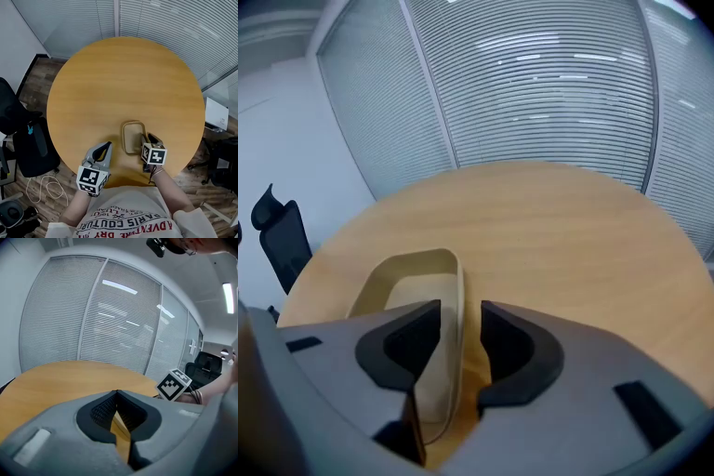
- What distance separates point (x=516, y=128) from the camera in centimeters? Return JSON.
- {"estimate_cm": 56.0}
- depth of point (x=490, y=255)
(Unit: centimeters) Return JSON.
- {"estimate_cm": 19.3}
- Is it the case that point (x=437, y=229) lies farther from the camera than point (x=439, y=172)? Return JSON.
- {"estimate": false}
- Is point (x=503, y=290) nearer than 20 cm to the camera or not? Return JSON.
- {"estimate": true}
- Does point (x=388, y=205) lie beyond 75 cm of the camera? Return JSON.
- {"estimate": false}
